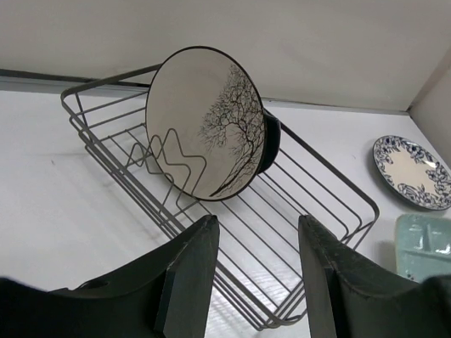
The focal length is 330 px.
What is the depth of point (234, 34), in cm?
63.3
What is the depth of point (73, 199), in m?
0.450
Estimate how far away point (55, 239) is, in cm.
41.0
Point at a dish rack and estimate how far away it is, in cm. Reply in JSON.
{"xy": [259, 268], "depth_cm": 48.0}
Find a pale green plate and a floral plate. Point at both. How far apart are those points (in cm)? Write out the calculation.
Pale green plate: pixel (434, 246), depth ≈ 58.1 cm
Floral plate: pixel (406, 166), depth ≈ 78.0 cm
Difference across the image ≈ 15.6 cm
Depth difference = 78.0 - 58.1 = 19.9 cm
Straight-line distance = √(difference across the image² + depth difference²) = √(15.6² + 19.9²) = 25.3 cm
